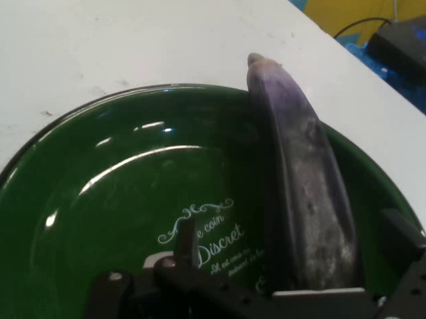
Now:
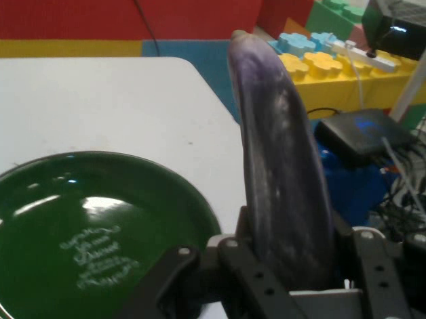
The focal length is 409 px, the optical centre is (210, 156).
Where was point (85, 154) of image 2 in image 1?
[159, 90]
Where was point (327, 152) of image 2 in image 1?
[386, 71]
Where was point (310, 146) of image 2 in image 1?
moved
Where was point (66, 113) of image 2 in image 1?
[100, 34]
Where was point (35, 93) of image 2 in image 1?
[48, 8]
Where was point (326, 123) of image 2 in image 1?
[383, 36]
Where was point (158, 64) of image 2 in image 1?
out of view
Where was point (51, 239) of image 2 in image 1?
[140, 230]
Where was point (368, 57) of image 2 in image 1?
out of view
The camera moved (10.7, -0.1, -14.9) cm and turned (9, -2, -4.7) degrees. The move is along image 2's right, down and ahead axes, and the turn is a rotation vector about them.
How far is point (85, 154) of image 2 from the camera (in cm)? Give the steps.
Same point in image 1: (159, 90)
Lens distortion: small
Without the rotation = (159, 90) rotated by (-9, 2, 4.7) degrees = (177, 152)
Parallax in x = 177 - 85 = 92 px
Pixels from centre = 177 - 210 = -33 px
Depth = (focal length * move right - pixels from centre * move ahead) / parallax = (409 * 10.7 - (-33) * (-14.9)) / 92 = (4376.3 - 491.7) / 92 = 3884.6 / 92 = 42.2 cm
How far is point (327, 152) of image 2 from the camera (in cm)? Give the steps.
Same point in image 1: (386, 71)
Lens distortion: small
Without the rotation = (386, 71) rotated by (-9, 2, 4.7) degrees = (404, 151)
Parallax in x = 404 - 327 = 77 px
Pixels from centre = 404 - 210 = 194 px
Depth = (focal length * move right - pixels from centre * move ahead) / parallax = (409 * 10.7 - 194 * (-14.9)) / 77 = (4376.3 - (-2890.6)) / 77 = 7266.9 / 77 = 94.4 cm
